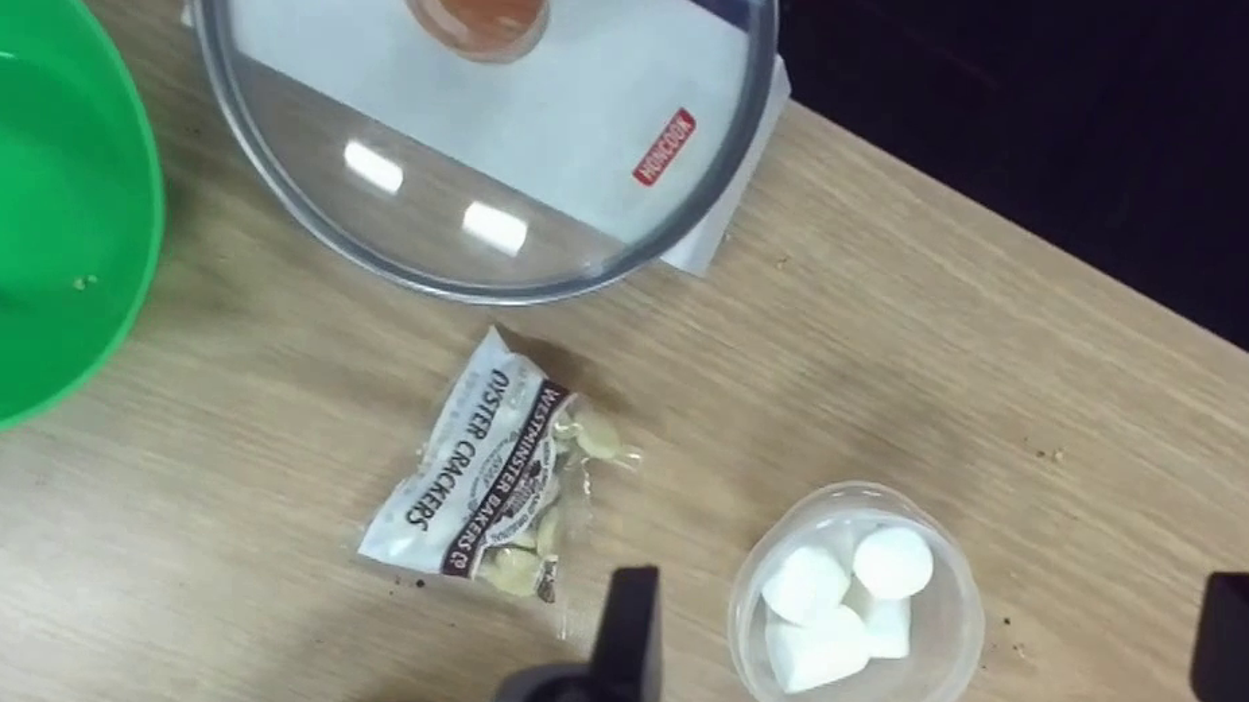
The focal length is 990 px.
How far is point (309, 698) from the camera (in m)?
0.405
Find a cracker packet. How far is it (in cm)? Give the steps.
Position in the image: (478, 518)
Opposite edges: (453, 576), (567, 388)
Size in the image = √((567 − 453)² + (576 − 388)²) = 220 px
True size ≈ 8.4 cm
Depth = focal length × true size ÷ size in the image = 990 × 8.4 ÷ 220 = 37.8 cm
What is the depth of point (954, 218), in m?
0.392
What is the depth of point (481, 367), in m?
0.377
